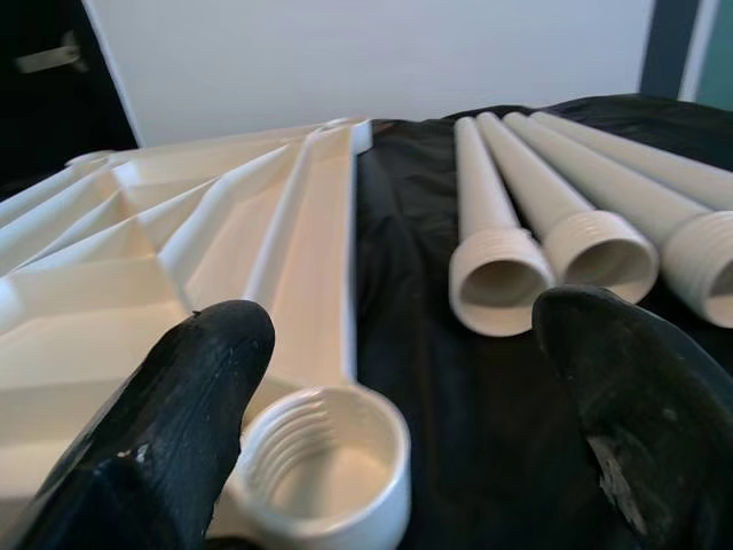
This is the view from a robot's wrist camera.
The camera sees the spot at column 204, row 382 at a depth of 6.9 cm.
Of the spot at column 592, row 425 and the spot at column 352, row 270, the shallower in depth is the spot at column 592, row 425.
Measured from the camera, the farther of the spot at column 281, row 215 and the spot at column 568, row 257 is the spot at column 281, row 215.
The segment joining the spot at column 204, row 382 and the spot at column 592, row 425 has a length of 6.5 cm.
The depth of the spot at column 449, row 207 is 34.6 cm.
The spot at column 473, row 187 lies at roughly 31.5 cm from the camera.
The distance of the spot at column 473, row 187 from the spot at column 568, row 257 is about 11.8 cm.
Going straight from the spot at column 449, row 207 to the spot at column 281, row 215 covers 12.4 cm.
